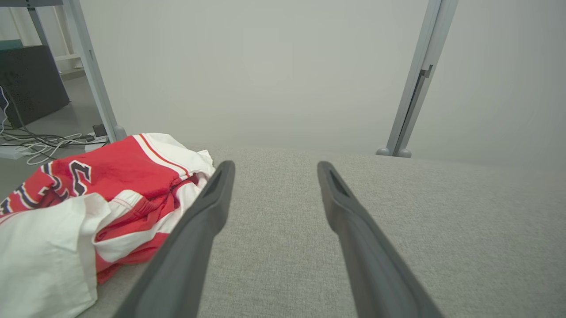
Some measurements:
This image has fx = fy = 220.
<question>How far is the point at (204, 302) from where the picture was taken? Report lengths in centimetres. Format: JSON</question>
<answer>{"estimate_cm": 18.4}</answer>
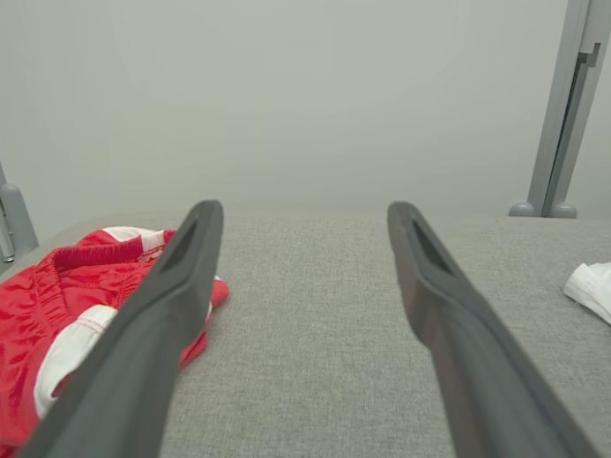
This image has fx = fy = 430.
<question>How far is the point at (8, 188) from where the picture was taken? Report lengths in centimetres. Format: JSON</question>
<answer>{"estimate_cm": 84.7}</answer>
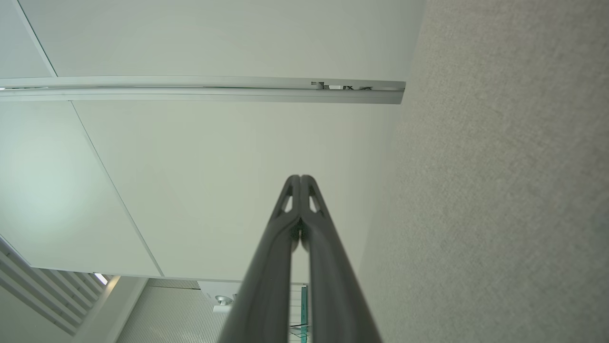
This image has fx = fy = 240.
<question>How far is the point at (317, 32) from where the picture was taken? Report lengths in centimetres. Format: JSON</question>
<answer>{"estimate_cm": 56.4}</answer>
